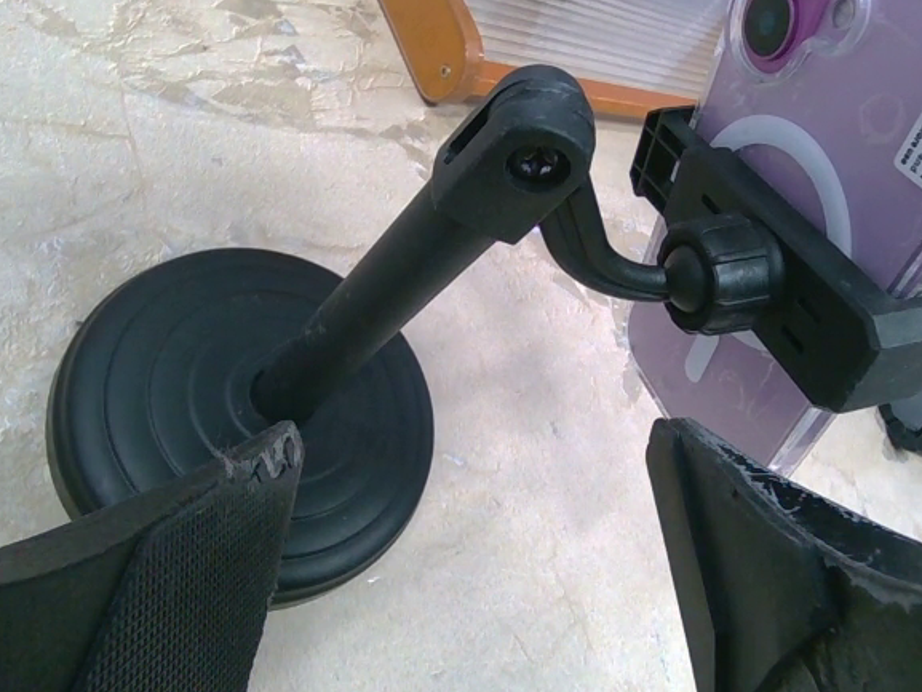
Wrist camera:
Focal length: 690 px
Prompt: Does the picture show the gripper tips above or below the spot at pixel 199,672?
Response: above

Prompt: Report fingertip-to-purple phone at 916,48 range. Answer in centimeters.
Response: 10.9

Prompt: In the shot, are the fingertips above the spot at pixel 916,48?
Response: no

